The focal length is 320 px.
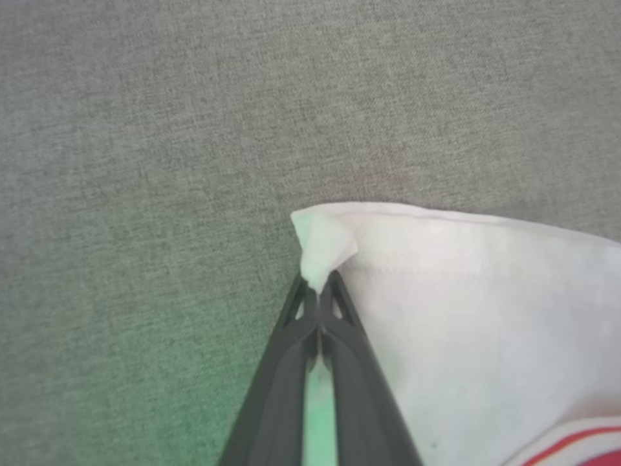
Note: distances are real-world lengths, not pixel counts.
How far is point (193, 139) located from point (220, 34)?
0.136 ft

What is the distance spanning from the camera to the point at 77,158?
0.111 metres

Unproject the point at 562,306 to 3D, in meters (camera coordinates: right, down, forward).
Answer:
(0.093, 0.027, 0.113)

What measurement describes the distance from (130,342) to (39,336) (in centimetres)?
3.1

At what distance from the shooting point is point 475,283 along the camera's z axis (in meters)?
0.111

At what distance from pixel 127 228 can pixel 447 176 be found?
11.6 cm

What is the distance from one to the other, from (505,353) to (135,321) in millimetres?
129

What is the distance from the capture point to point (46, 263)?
10.9 cm

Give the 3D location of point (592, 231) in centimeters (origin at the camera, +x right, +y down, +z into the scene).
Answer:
(11.3, -0.1, 12.1)

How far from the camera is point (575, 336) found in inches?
4.39

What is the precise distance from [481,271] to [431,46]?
89 millimetres

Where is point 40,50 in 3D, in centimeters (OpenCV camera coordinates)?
(-9.8, -6.7, 11.2)

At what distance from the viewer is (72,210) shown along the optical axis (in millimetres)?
110

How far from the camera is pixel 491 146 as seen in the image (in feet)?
0.392

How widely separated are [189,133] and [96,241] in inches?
1.92

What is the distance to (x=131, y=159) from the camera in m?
0.111

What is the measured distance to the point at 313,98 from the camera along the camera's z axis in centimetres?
11.6

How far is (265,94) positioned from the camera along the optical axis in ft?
0.377
